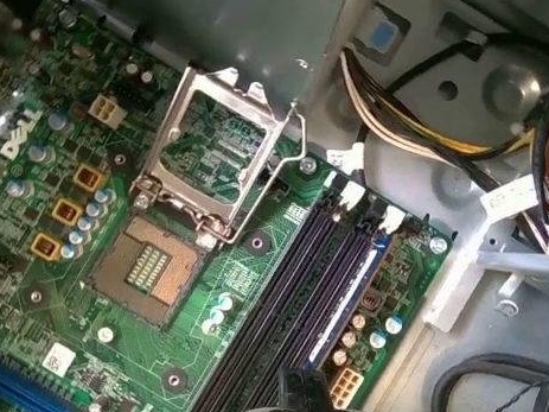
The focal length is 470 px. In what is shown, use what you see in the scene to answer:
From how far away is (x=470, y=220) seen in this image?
233mm

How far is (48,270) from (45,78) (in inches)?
3.45

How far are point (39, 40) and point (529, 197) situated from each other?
0.223m

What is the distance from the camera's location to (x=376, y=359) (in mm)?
217

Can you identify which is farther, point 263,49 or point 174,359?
point 174,359

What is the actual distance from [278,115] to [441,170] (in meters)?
0.092

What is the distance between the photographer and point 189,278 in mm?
214

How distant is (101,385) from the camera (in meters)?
0.211

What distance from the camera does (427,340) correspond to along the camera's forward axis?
23.2cm

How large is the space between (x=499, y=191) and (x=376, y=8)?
0.357 ft

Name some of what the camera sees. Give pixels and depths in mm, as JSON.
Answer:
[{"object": "ram", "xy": [351, 293], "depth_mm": 195}, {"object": "green board", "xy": [45, 187], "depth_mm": 217}]

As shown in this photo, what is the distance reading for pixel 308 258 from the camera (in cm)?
21.3

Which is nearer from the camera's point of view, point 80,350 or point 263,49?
point 263,49

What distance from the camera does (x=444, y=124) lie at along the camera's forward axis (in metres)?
0.236

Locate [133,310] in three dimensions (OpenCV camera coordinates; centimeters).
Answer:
(-6.5, 4.8, 21.1)

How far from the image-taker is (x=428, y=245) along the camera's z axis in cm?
22.2

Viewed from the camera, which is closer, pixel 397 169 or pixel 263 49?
pixel 263 49

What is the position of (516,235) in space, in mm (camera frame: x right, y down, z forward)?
(117, 14, 227)
